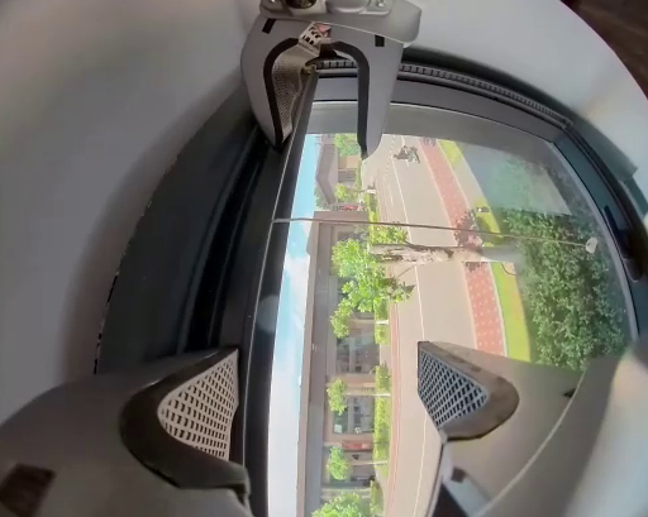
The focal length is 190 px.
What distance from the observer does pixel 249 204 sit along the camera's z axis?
0.129m

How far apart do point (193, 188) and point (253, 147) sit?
0.066m

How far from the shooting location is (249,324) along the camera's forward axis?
105 millimetres

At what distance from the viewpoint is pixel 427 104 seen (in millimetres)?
316

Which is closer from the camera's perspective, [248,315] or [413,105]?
[248,315]

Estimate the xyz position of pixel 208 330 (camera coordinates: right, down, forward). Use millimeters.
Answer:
(-69, 43, 101)

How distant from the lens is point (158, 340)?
3.10 inches

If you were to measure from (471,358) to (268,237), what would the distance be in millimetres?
133

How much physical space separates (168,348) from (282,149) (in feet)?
0.534

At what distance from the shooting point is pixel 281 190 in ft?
0.446

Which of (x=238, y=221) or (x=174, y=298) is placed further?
(x=238, y=221)

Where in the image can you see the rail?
(257, 349)

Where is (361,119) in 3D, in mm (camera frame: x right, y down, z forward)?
(27, -103, 121)

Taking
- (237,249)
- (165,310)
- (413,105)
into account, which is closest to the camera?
(165,310)

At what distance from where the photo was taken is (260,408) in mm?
93

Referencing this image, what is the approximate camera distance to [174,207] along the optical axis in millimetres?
100

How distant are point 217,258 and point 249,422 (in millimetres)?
103

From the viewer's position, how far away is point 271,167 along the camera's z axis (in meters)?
0.142
